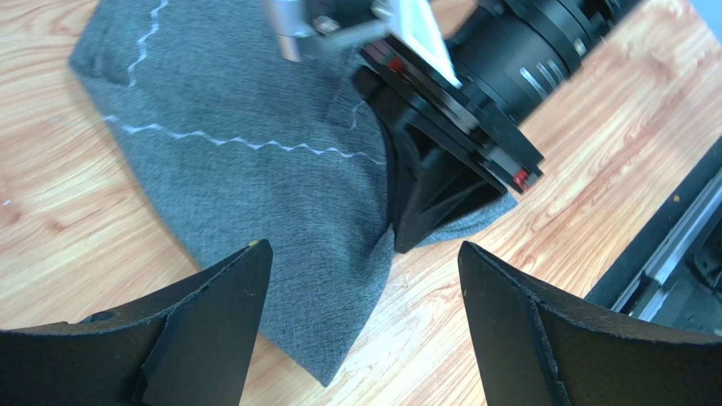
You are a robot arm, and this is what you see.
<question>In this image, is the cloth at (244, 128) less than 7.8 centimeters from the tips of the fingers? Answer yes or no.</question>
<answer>No.</answer>
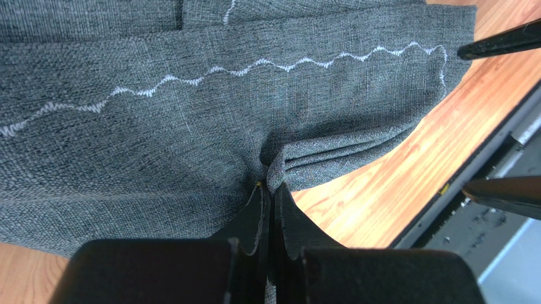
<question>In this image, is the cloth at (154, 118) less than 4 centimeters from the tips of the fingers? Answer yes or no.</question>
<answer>No.</answer>
